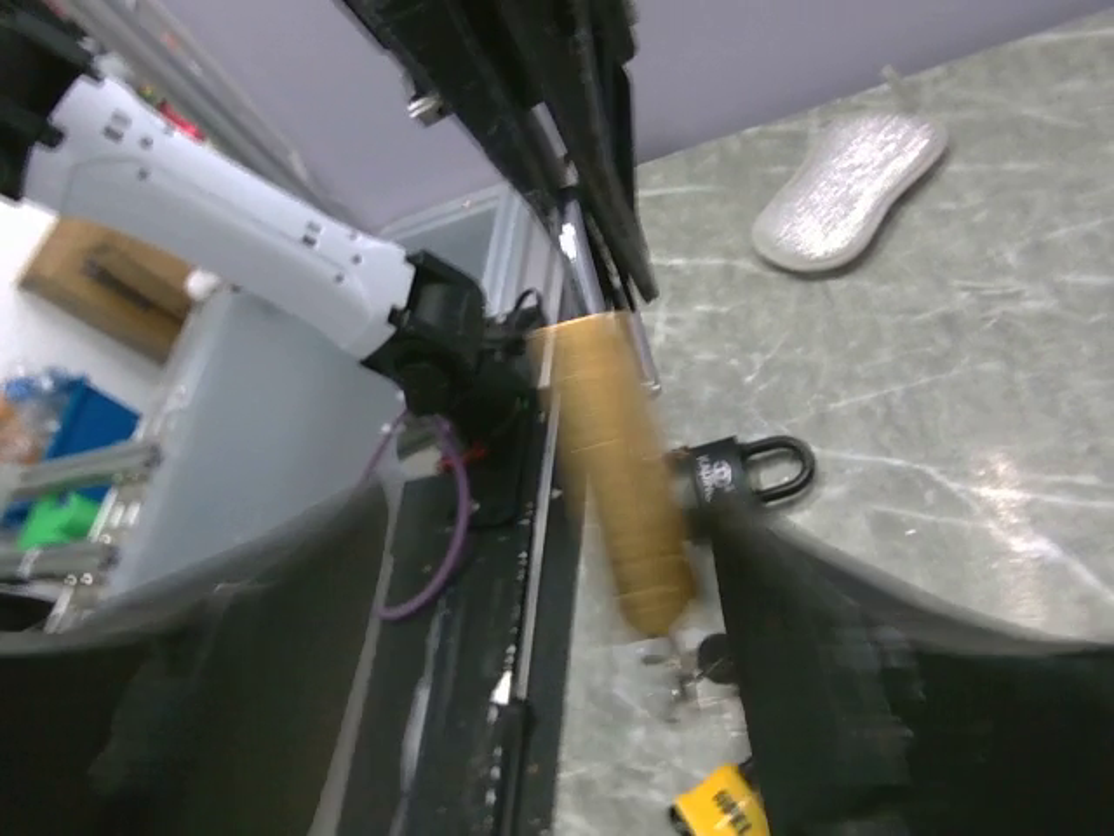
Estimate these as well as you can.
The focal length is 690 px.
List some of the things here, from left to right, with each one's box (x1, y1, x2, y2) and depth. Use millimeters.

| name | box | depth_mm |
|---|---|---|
| green plastic object | [17, 493, 99, 549] | 778 |
| cardboard box | [21, 219, 191, 361] | 2110 |
| silver shoe insole | [752, 113, 947, 272] | 491 |

